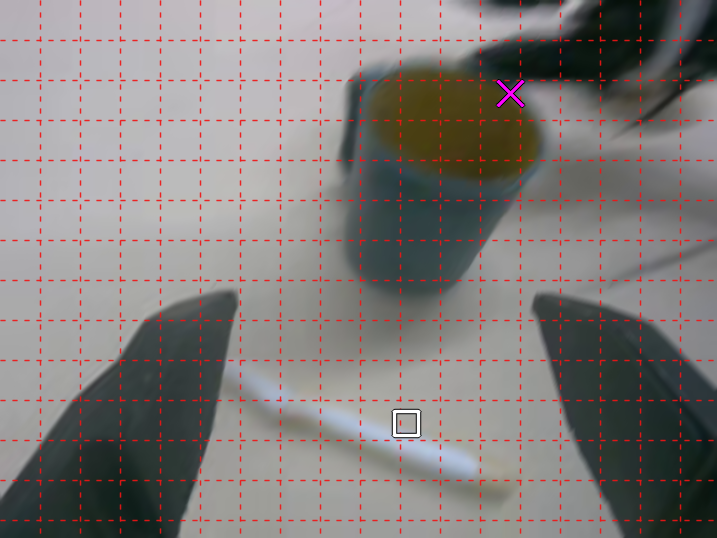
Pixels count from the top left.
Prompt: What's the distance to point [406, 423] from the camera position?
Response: Approximately 176 millimetres.

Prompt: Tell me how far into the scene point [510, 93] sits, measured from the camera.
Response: Approximately 190 millimetres.

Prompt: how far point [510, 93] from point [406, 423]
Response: Approximately 146 millimetres.

